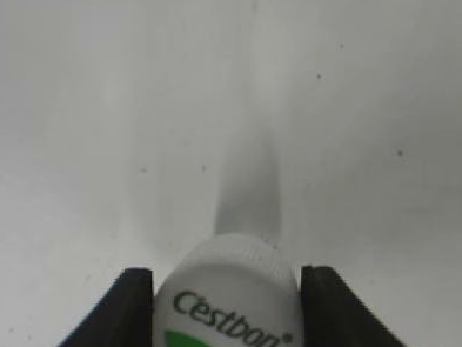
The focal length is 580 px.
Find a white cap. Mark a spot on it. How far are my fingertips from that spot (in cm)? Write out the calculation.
Where the fingertips would meet: at (228, 311), depth ≈ 12.1 cm
White cap: at (227, 312), depth ≈ 10.4 cm
Forward = object depth - fingertip depth = 10.4 - 12.1 = -1.7 cm
Right of the fingertips ≈ 0.0 cm
Down from the fingertips ≈ -0.3 cm
Straight-line distance = sqrt(forward^2 + right^2 + down^2) = sqrt((-1.7)^2 + 0.0^2 + (-0.3)^2) = 1.7 cm
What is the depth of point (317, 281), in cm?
10.8
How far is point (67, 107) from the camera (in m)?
0.13
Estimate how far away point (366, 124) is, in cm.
12.4
